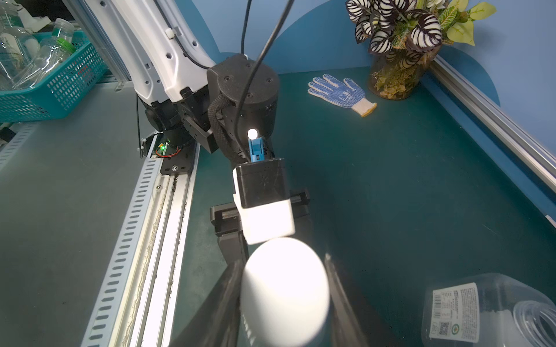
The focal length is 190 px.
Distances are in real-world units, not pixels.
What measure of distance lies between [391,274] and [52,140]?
0.868 m

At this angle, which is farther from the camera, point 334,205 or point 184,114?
point 334,205

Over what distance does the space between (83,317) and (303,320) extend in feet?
1.409

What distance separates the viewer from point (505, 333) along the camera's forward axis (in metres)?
0.187

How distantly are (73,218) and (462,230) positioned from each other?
31.05 inches

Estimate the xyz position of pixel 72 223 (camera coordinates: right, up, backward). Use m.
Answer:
(-0.420, -0.117, -0.397)

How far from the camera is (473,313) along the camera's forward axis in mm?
221

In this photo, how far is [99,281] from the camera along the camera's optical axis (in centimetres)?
33.8

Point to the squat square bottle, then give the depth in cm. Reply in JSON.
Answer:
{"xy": [487, 312], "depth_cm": 20.7}

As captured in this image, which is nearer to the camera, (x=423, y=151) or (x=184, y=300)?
(x=184, y=300)

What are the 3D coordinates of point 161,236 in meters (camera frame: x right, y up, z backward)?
(-0.231, -0.136, -0.383)

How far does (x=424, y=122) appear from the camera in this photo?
0.566 m

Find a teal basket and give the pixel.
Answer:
(45, 75)

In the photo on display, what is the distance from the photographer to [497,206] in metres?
0.413

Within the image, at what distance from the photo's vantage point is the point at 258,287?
8.3 cm

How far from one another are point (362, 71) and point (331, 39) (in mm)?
168

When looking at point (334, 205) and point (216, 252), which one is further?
point (334, 205)

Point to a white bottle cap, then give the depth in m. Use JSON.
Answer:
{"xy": [284, 288], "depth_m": 0.083}

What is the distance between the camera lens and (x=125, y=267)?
35.0cm

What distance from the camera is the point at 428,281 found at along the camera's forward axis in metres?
0.335
